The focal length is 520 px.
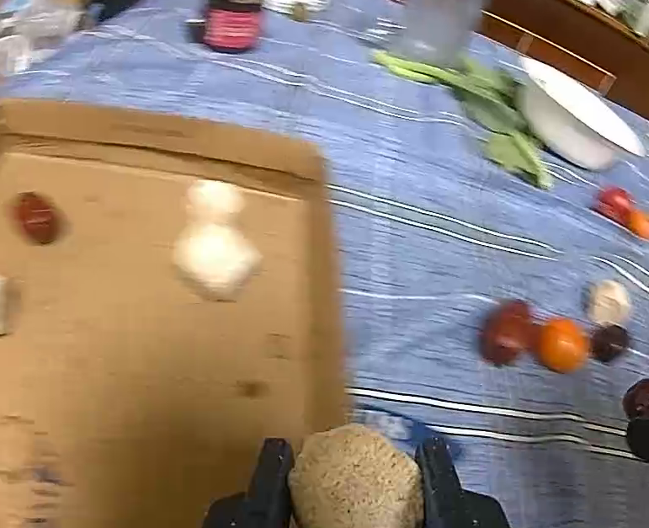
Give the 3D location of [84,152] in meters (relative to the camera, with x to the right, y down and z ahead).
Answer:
(-0.143, -0.069, 0.281)

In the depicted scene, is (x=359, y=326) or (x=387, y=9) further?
(x=387, y=9)

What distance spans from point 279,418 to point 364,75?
1.168ft

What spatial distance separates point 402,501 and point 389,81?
43.6 centimetres

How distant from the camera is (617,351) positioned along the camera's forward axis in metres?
0.285

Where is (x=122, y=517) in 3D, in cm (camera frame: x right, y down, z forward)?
(-7.6, 9.1, 16.4)

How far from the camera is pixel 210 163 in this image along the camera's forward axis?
296mm

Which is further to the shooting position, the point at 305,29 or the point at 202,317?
the point at 305,29

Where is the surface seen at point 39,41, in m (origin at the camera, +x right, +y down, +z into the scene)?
(-0.529, -0.423, 0.793)

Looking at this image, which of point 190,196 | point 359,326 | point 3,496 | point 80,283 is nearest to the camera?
point 3,496

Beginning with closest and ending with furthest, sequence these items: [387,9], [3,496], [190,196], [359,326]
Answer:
[3,496] → [359,326] → [190,196] → [387,9]

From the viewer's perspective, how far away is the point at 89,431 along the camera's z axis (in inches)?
7.17

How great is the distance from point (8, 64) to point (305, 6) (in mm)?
575

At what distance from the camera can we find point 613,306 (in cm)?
30.7

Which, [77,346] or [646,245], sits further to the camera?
[646,245]

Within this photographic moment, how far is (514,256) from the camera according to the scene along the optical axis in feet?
1.108

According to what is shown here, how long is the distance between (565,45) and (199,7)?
78.0cm

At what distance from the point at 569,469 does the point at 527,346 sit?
71 mm

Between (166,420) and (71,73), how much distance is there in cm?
28.6

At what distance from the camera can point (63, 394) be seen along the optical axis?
189 millimetres

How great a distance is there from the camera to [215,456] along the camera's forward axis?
0.192m

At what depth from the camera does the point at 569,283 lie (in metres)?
0.335

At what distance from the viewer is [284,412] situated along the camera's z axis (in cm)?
21.7
